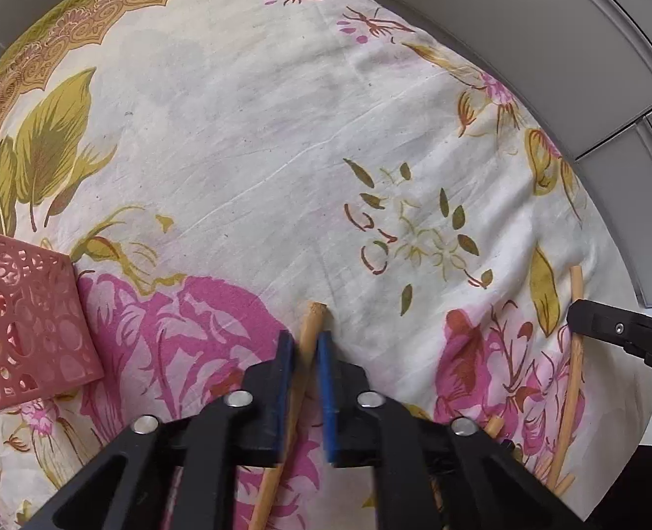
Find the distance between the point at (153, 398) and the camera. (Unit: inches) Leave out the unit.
4.6
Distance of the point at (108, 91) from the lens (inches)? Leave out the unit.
5.3
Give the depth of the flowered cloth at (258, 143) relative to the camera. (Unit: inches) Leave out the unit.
5.4
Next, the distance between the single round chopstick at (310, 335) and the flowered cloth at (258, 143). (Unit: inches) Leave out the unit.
3.7
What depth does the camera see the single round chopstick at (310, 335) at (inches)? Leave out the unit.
4.9
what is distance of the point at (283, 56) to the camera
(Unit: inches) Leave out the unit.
5.8
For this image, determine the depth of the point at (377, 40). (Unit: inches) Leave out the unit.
6.2
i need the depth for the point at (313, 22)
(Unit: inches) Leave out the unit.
6.1
